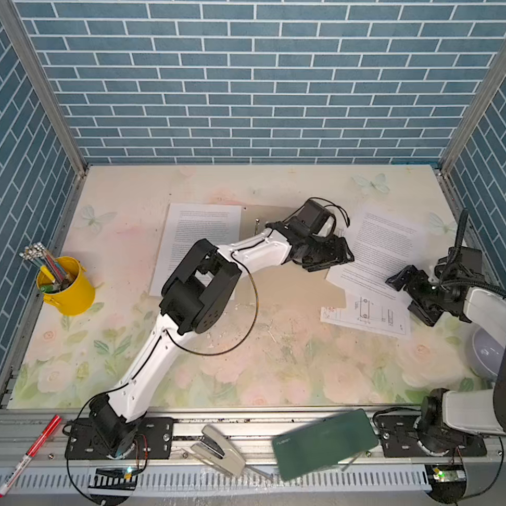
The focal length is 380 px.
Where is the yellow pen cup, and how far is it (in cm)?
(64, 282), 83.9 cm
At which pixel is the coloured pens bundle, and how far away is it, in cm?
(38, 252), 82.8 cm
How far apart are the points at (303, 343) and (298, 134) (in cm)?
62.1
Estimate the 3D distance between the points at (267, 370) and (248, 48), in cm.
77.0
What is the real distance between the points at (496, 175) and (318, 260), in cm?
56.3
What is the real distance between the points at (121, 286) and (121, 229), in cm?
18.1
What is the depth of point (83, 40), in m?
0.96
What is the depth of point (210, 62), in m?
1.00
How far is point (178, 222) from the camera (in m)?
1.10
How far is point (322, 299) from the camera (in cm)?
95.1
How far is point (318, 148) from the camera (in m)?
1.24
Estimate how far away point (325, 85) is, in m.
1.06
